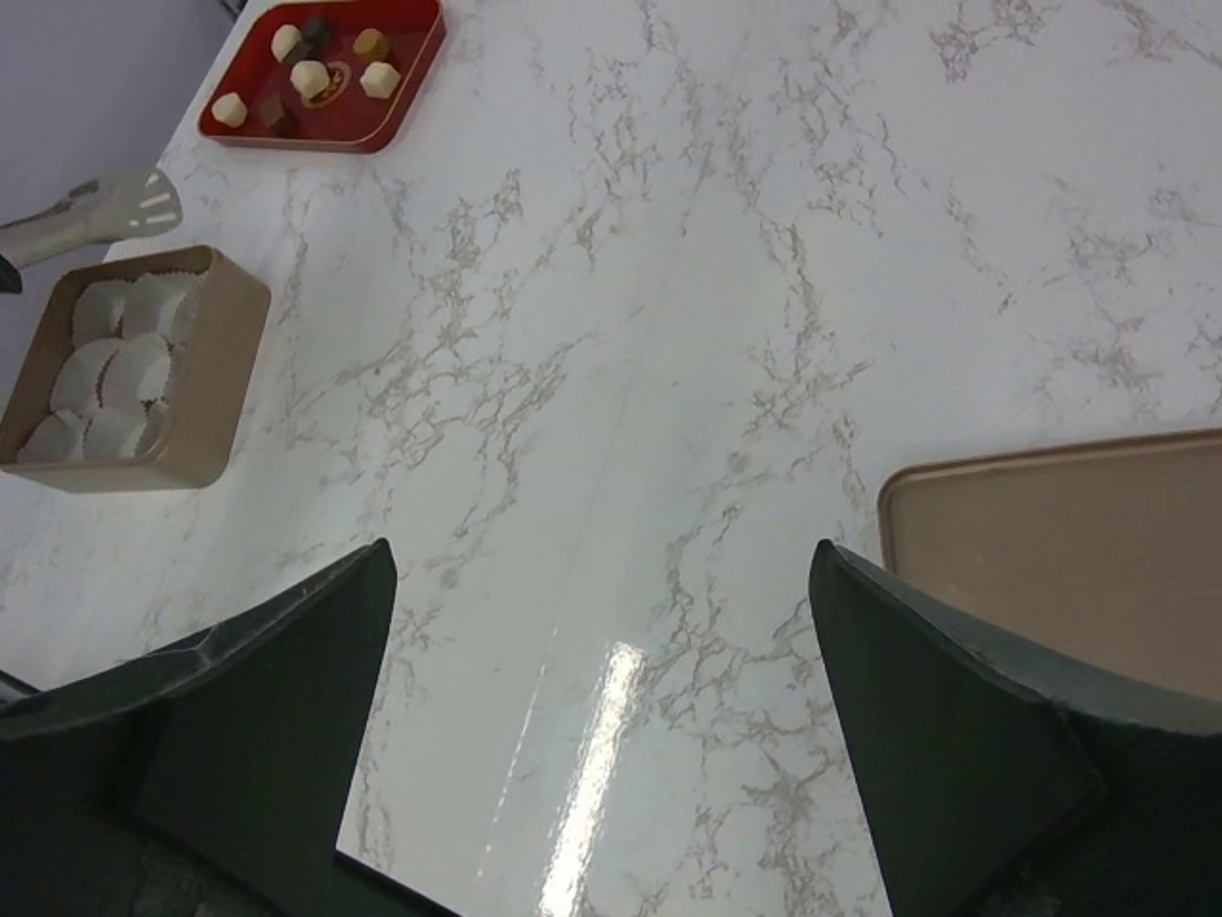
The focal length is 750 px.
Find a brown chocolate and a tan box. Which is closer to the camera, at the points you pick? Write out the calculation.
Brown chocolate: pixel (371, 46), depth ≈ 66.5 cm
Tan box: pixel (188, 457), depth ≈ 54.3 cm
Depths: 54.3 < 66.5
Closer to the camera: tan box
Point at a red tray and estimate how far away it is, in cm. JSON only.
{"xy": [354, 123], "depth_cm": 66.2}
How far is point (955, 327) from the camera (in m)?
0.42
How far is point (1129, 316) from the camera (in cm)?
39.3
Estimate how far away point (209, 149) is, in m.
0.73
